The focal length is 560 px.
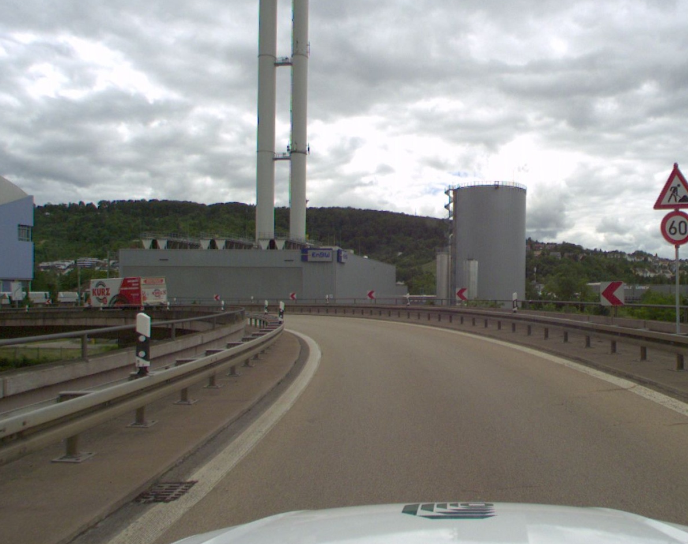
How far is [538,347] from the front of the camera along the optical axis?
13.5 m

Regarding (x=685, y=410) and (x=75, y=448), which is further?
(x=685, y=410)

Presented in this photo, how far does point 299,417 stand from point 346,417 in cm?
66

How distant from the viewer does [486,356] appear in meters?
12.6

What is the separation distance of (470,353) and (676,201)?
612 cm

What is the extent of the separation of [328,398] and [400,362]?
4.09 meters

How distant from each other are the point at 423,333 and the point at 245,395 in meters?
12.3

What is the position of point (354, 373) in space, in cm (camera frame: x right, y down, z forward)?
(26, 199, 1107)

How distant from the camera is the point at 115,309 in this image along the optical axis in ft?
181

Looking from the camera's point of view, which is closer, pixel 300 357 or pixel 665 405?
pixel 665 405

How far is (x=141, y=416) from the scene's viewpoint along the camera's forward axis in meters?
6.91

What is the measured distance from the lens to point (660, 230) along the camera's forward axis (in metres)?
8.89

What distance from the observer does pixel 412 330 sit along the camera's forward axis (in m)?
22.1

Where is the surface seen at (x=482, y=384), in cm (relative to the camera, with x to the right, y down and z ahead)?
(229, 183, 885)

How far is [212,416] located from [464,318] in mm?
19385

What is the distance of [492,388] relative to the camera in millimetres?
8425

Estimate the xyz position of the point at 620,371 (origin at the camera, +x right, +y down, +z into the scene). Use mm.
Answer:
(4798, 1708, 9021)

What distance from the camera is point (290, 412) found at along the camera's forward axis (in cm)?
766

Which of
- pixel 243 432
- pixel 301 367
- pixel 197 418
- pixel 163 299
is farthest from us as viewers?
pixel 163 299

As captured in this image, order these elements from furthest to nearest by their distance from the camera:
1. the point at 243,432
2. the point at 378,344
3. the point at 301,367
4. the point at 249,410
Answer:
the point at 378,344, the point at 301,367, the point at 249,410, the point at 243,432

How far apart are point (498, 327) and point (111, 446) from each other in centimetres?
1608

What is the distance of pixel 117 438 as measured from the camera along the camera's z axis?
635 centimetres

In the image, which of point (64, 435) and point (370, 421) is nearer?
point (64, 435)
